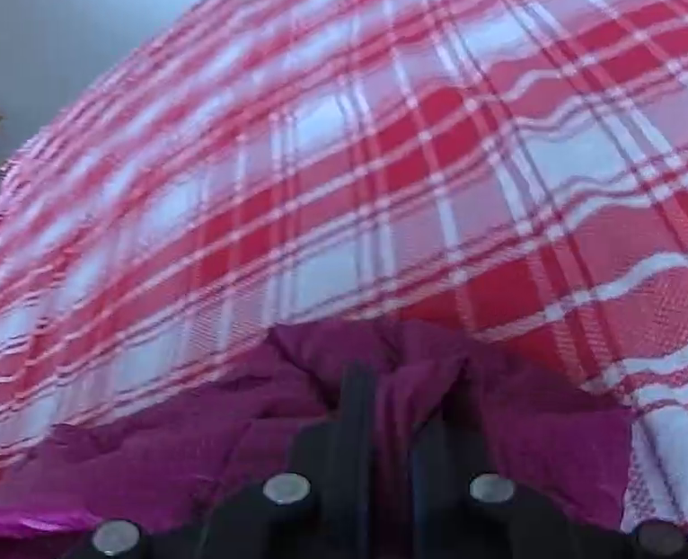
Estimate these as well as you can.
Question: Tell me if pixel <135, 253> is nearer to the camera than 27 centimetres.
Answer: Nope.

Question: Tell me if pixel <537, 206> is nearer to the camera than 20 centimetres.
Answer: Nope.

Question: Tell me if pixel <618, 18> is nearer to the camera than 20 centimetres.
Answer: Nope.

